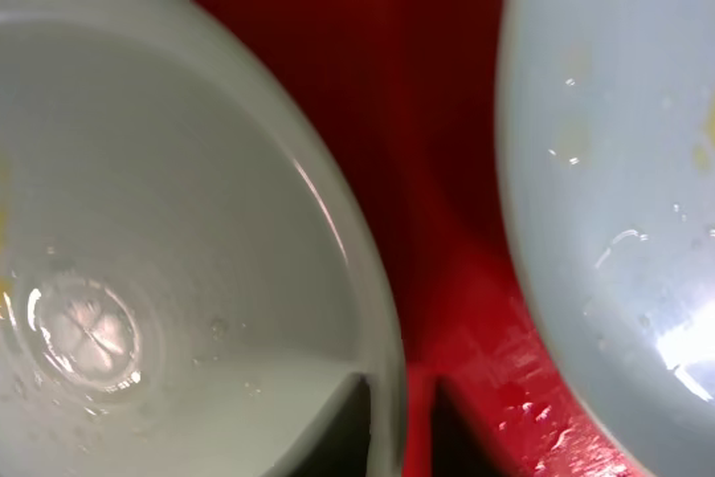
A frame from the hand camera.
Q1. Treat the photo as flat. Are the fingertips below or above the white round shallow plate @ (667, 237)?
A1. below

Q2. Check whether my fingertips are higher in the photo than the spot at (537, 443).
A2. yes

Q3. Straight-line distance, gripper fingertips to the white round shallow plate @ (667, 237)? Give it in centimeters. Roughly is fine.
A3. 7 cm

